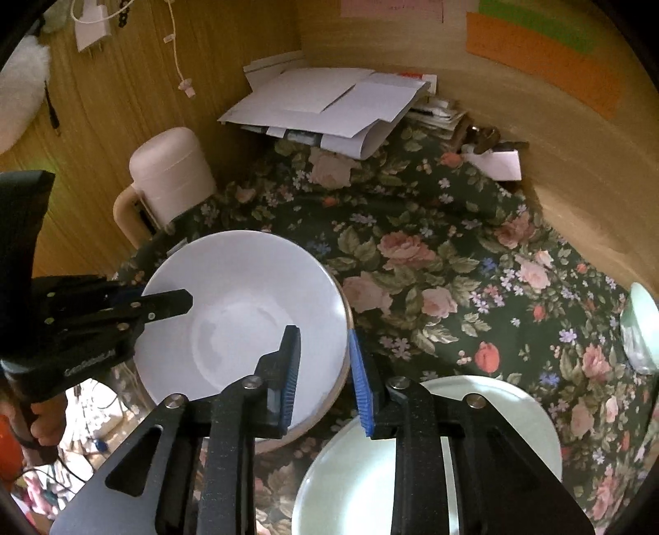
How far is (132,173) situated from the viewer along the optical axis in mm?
189

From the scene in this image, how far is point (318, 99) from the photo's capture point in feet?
0.676

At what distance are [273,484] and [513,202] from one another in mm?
341

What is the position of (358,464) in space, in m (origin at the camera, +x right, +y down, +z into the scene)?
(0.023, 0.122, 0.130)

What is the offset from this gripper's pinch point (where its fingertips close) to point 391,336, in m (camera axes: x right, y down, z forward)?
(0.054, 0.014, 0.070)

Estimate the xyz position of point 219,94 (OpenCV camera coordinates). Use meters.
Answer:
(-0.132, -0.229, 0.244)

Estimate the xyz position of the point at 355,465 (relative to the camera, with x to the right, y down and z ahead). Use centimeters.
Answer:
(2.1, 12.2, 12.9)

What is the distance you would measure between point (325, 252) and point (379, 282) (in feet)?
0.208

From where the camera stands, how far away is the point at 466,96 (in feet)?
0.730

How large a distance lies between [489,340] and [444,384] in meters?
0.080

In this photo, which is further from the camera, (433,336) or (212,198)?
(212,198)

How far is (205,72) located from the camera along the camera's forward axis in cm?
21.0

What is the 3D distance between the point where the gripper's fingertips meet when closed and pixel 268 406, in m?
0.063

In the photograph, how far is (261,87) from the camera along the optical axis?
0.886ft

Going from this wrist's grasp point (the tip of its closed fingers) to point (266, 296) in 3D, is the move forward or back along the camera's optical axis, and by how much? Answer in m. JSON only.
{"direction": "forward", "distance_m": 0.046}

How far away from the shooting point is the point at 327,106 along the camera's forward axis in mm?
196

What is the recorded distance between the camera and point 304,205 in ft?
0.993

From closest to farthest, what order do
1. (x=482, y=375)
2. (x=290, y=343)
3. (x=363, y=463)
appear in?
(x=290, y=343)
(x=363, y=463)
(x=482, y=375)

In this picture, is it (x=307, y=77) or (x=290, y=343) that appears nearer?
(x=290, y=343)

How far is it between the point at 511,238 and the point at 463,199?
92 mm

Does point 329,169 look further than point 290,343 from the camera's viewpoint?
Yes

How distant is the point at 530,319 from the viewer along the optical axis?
0.608 feet

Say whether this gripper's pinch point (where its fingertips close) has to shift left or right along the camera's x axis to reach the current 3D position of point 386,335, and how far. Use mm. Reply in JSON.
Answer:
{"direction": "right", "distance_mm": 50}

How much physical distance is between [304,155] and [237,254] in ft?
0.511

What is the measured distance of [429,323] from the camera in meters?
0.202

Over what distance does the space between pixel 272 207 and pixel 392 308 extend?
0.643 ft

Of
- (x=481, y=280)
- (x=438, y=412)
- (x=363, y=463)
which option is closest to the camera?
(x=438, y=412)
